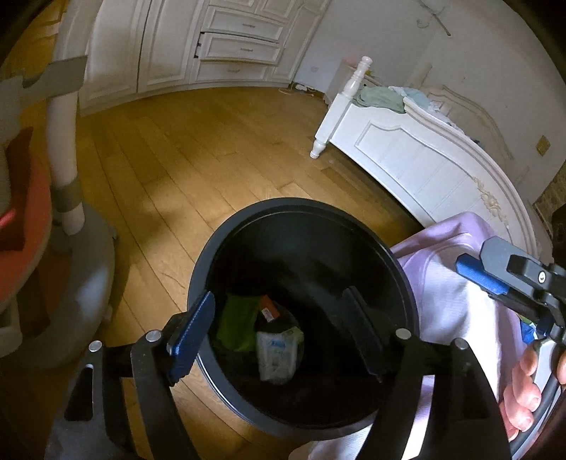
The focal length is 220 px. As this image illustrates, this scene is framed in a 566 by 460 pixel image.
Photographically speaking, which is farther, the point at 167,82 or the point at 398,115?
the point at 167,82

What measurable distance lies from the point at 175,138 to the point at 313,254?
1.00m

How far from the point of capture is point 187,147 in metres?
0.94

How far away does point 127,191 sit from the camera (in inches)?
27.06

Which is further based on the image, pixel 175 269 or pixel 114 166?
pixel 114 166

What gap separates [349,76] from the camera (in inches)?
75.03

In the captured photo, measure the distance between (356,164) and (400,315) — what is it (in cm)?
140.1

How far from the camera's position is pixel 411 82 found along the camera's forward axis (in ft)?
6.38

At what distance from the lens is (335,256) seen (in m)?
0.32

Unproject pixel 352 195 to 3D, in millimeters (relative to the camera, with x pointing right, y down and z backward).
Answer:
(417, -227, -1163)

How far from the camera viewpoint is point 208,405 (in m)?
0.42

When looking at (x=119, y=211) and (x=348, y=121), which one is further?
(x=348, y=121)

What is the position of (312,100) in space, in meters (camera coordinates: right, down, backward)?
(0.393, -1.538, -2.125)

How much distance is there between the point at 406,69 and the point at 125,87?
3.10m

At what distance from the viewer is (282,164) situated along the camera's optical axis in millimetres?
1109

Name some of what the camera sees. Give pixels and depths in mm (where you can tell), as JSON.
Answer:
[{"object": "bed", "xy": [417, 156], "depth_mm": 878}, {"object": "white packet", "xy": [274, 354]}]

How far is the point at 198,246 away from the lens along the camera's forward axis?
2.218 ft

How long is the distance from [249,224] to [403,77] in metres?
3.19
